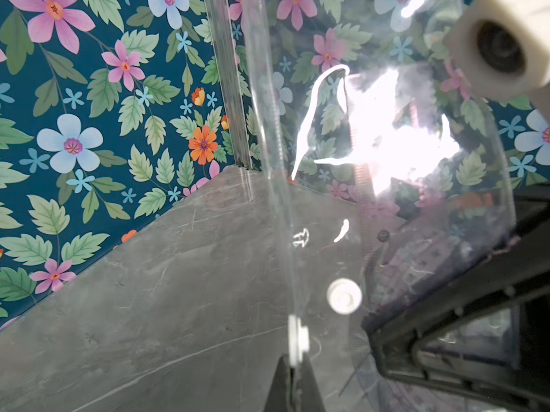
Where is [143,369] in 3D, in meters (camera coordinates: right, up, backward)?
(-0.170, -0.202, -0.361)

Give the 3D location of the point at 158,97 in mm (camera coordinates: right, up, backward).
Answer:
(-224, 198, -556)

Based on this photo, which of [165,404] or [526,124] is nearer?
[165,404]

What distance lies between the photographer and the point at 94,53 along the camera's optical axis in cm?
45.6

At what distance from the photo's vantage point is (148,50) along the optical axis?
518mm

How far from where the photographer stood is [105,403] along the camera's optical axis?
0.336m

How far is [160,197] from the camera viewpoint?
614 millimetres

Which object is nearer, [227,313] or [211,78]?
[227,313]

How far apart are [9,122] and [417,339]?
53.9 cm

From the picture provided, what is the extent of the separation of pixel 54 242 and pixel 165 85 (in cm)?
32.8

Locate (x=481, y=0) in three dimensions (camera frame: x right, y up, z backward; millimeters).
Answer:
(55, 51, -68)

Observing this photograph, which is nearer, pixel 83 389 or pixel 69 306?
pixel 83 389

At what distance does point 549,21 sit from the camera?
6.2 cm

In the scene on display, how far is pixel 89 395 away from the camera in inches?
13.59

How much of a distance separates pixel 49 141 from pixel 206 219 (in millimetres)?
269

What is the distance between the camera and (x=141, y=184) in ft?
1.885

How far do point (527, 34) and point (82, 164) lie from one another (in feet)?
1.871

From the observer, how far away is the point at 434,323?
8.6 cm

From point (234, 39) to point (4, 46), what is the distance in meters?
0.374

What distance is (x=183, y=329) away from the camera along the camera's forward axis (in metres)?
0.399

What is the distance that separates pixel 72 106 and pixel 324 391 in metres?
0.523

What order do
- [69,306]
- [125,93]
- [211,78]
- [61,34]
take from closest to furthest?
1. [61,34]
2. [69,306]
3. [125,93]
4. [211,78]

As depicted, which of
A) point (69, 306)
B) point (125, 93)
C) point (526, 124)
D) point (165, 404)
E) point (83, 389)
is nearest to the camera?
point (165, 404)
